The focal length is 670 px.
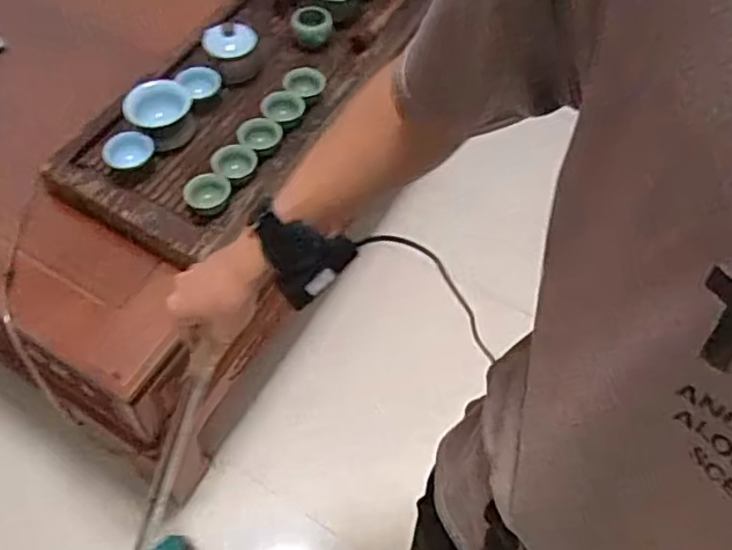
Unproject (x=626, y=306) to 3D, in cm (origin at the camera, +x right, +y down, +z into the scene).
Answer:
(9.7, 1.1, 27.8)

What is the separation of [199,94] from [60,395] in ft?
1.574

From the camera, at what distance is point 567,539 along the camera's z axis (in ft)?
1.259

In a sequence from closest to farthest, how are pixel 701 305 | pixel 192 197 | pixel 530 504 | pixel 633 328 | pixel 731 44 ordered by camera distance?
pixel 731 44, pixel 701 305, pixel 633 328, pixel 530 504, pixel 192 197

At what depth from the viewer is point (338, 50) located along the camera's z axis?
1.066m

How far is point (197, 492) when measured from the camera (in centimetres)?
119.2

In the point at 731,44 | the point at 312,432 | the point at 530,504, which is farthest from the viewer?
the point at 312,432

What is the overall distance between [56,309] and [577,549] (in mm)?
696

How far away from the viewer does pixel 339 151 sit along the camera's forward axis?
453mm

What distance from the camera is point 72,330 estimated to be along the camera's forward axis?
82.7cm

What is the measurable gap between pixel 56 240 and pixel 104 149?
0.506 ft

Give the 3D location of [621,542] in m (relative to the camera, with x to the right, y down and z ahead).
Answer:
(0.117, 0.127, 0.347)

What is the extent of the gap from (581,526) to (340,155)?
25.8 cm

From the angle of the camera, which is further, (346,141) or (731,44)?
(346,141)

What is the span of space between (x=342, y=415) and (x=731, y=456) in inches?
39.53

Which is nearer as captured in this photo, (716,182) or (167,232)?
(716,182)

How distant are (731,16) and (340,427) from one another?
109.5 cm

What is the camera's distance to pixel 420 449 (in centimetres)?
122.4

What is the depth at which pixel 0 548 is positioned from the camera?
3.559 feet

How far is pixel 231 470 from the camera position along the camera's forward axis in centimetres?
120.7

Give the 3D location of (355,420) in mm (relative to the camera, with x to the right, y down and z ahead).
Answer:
(-29, 262, 1235)

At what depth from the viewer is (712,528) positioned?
29.2cm

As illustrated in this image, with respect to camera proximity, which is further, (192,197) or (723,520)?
(192,197)
